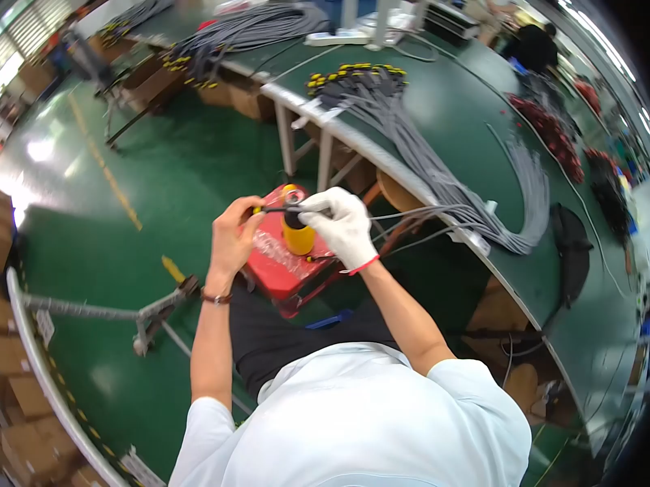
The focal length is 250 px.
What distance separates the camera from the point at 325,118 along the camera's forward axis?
0.48 meters

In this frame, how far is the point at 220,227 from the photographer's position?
0.34 meters

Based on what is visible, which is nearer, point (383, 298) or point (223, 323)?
point (223, 323)

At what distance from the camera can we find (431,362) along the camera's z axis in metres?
0.32

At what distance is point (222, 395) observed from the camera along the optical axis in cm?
30.9

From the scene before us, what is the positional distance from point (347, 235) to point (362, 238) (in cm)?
2.6

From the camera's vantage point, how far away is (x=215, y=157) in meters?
1.20

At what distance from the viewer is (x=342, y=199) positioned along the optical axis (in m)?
0.38

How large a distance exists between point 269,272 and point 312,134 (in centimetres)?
76.4

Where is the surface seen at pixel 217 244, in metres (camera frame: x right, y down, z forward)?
(-0.155, 0.002, 0.338)

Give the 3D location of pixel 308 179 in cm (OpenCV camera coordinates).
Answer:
(-8.6, -35.7, 135.9)

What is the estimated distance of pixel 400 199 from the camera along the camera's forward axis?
74.9cm

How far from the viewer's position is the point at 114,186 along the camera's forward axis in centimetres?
107.3

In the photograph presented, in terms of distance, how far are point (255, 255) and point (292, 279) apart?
12.1 cm

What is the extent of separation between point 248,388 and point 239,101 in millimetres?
1355

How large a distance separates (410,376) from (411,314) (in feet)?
0.38

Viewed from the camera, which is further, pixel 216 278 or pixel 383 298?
pixel 383 298

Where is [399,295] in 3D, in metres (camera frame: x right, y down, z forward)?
(0.120, 0.082, 0.379)

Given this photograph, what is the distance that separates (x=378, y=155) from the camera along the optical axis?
46.6cm

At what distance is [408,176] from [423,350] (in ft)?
1.03
